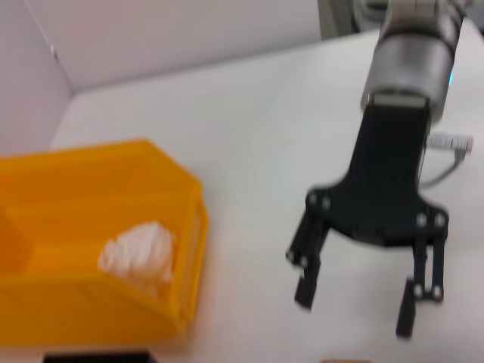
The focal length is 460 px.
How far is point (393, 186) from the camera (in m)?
0.263
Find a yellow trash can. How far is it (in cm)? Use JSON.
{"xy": [69, 200], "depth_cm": 43.6}
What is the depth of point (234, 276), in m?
0.407
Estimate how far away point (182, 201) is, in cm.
41.9
